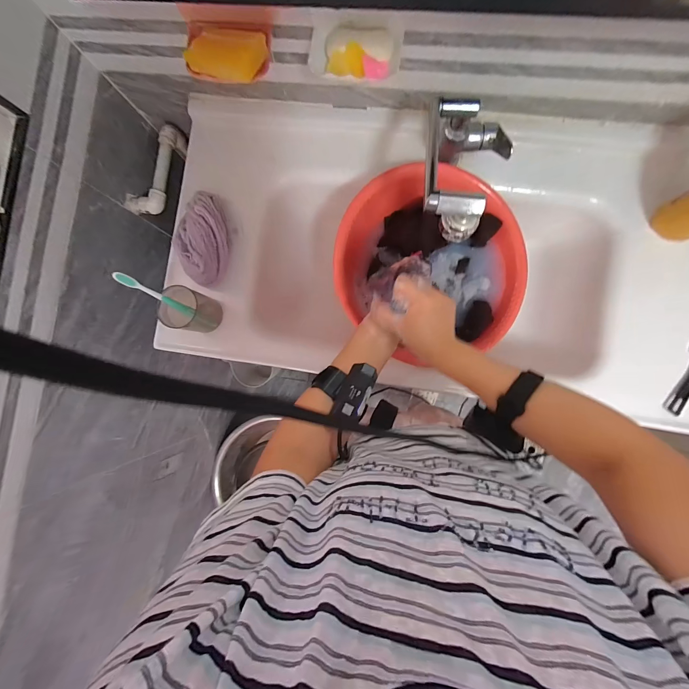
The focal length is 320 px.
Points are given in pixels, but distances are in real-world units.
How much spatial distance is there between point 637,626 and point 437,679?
4.51 inches

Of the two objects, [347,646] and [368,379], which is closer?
[347,646]

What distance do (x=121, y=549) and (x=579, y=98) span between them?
148.4 cm

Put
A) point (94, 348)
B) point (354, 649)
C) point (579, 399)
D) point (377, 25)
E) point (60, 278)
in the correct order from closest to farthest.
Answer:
point (354, 649) → point (579, 399) → point (377, 25) → point (60, 278) → point (94, 348)

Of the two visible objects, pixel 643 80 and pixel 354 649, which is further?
pixel 643 80

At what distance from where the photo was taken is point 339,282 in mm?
542

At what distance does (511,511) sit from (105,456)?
943mm

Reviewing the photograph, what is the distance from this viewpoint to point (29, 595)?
650 millimetres

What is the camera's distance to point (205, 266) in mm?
578

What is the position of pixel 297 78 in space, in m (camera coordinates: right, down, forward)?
(-0.079, -0.446, 0.529)

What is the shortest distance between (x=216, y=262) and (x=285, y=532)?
1.678ft

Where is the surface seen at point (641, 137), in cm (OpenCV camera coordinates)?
(50.8, -35.3, 54.1)

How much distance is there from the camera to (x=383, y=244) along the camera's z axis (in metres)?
0.665

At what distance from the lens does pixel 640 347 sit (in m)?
0.557

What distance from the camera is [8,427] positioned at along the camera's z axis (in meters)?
0.581

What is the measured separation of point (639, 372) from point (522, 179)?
1.340ft

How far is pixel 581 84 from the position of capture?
0.485m

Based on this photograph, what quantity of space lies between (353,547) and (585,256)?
67.7cm

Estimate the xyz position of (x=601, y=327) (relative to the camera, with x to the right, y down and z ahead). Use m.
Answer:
(0.469, -0.031, 0.578)

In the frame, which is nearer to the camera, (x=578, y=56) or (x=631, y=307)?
(x=578, y=56)

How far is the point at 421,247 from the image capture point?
0.628 metres

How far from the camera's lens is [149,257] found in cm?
85.4

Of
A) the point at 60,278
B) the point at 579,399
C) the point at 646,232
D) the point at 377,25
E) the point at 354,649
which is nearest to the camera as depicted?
the point at 354,649
